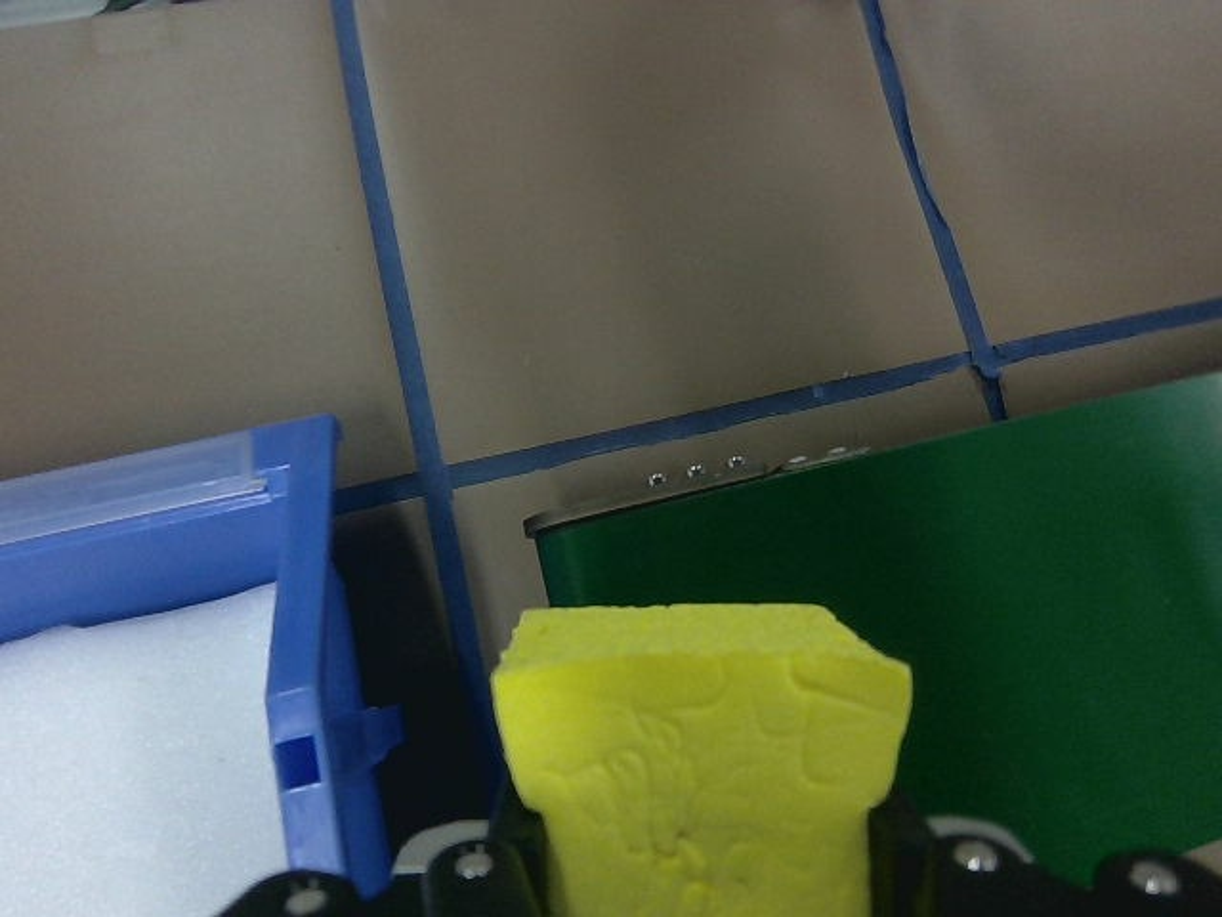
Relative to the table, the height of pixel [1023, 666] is seven centimetres.
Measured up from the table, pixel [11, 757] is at three centimetres.
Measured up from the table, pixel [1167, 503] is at seven centimetres.
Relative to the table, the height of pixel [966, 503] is seven centimetres.
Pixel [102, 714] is three centimetres above the table.
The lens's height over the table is thirty-five centimetres.
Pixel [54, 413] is zero centimetres above the table.
